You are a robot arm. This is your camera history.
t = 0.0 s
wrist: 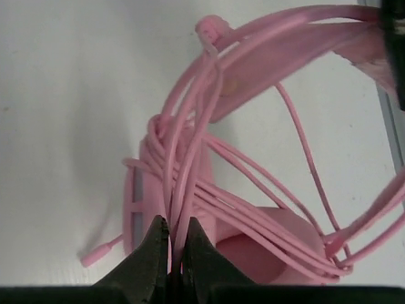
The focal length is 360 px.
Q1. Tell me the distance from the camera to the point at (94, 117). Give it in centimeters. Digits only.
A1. 37.2

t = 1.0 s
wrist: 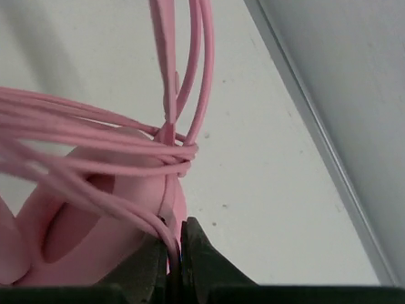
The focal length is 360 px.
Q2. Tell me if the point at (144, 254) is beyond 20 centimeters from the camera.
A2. no

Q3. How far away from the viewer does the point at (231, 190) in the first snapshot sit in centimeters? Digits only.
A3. 42.8

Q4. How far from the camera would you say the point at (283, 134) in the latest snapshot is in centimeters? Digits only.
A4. 51.0

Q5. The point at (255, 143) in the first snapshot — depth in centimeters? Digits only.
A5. 45.6

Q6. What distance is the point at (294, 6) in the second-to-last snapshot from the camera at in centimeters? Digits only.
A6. 52.9

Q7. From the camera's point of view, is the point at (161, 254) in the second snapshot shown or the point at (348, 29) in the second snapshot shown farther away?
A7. point at (348, 29) in the second snapshot shown

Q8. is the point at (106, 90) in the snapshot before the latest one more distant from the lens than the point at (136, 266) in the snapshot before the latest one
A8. yes

